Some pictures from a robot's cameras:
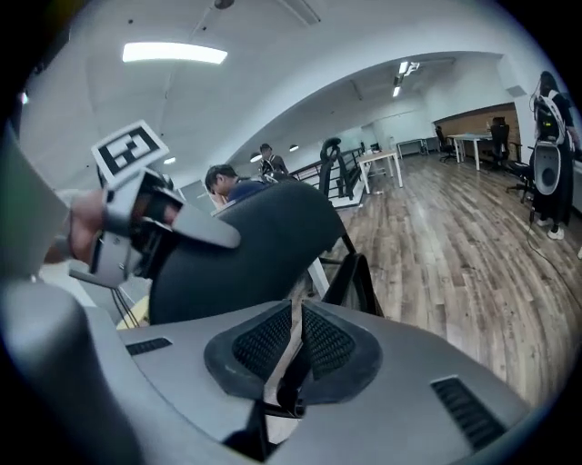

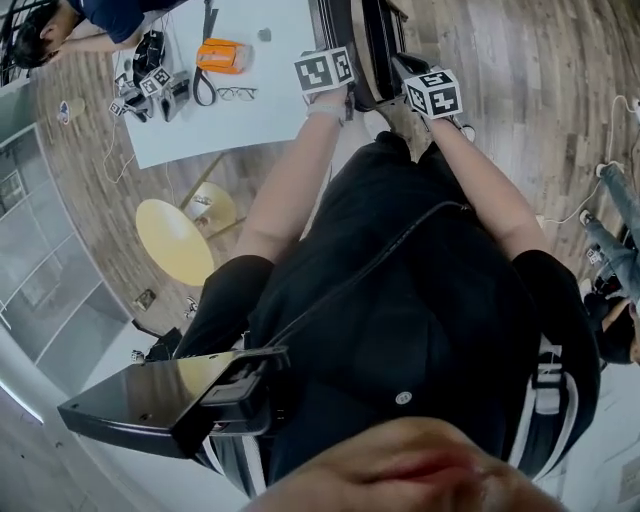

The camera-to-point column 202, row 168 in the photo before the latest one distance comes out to 14 ft.
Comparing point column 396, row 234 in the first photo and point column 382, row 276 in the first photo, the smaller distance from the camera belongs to point column 382, row 276 in the first photo.
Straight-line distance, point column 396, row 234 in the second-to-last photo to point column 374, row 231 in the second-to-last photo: 1 ft.
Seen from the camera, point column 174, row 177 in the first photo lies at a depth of 11 ft.
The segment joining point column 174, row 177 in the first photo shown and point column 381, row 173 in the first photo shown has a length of 22 ft.
